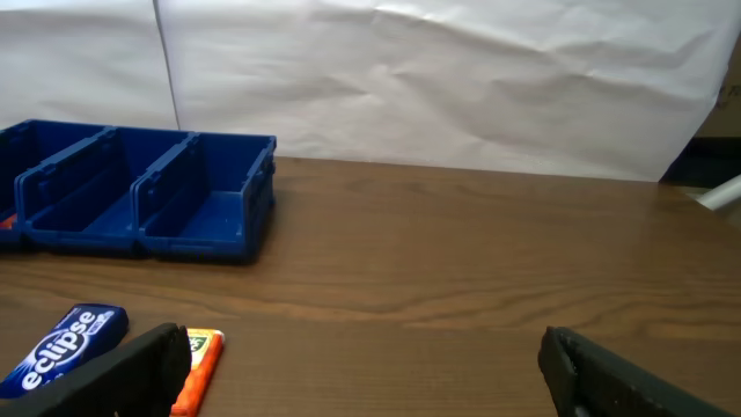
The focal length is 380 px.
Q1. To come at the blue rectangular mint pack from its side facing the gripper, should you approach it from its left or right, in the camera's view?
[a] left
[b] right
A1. [b]

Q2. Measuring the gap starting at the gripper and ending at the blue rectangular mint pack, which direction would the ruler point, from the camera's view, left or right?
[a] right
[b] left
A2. [b]

